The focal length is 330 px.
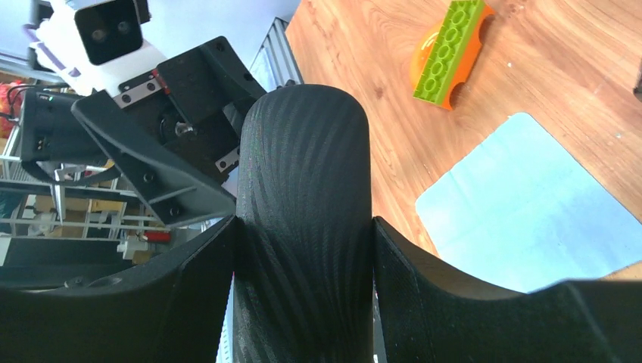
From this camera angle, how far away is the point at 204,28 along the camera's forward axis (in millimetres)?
703

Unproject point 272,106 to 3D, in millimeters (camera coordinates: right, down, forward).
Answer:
(-21, -33, 146)

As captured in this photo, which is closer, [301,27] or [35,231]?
[301,27]

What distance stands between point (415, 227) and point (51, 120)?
1.107 ft

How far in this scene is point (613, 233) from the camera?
215 millimetres

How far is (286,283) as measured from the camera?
0.127 meters

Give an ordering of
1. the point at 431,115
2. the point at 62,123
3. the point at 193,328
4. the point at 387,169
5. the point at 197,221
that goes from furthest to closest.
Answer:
the point at 387,169, the point at 431,115, the point at 62,123, the point at 197,221, the point at 193,328

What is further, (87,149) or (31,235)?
(31,235)

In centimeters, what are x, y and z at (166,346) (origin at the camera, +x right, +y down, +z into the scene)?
(-3.6, 4.0, 7.8)

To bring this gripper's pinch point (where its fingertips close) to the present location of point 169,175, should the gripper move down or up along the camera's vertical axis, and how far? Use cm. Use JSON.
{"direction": "up", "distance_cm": 2.2}

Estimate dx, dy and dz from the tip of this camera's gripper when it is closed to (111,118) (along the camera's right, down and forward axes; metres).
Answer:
(-0.122, -0.057, 0.051)

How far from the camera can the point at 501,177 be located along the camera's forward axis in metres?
0.280

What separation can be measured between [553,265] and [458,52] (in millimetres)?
195

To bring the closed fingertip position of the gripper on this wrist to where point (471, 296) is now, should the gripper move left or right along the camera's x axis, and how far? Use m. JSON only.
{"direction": "right", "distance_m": 0.033}

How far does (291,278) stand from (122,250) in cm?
475.7

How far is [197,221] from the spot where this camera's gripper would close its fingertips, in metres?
0.102

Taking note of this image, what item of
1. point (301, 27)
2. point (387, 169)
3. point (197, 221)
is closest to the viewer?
point (197, 221)

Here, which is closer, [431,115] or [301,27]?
[431,115]

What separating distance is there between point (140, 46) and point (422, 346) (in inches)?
10.42

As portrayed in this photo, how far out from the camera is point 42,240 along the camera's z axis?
3737 mm

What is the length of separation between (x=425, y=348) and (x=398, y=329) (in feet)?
0.078

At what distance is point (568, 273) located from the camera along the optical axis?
23.1cm

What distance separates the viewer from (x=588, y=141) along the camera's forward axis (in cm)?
23.2

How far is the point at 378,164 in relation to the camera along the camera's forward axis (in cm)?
40.5

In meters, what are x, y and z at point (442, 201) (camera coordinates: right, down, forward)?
(0.124, 0.022, 0.324)

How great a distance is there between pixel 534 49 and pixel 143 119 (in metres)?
0.319

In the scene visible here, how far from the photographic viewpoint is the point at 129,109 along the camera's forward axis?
0.753ft
